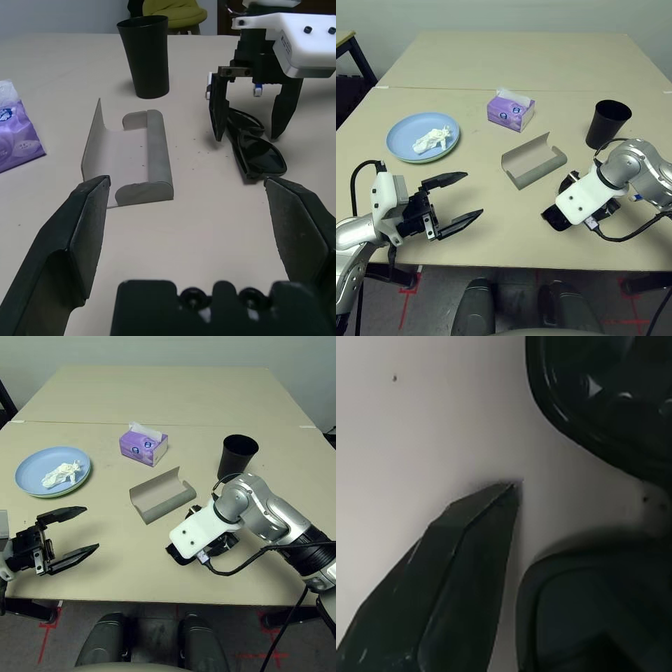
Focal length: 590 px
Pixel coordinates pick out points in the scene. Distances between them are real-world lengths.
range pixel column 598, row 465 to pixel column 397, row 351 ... 1.8 in
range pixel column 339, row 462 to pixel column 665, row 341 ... 2.6 in
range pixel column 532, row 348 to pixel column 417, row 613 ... 2.1 in
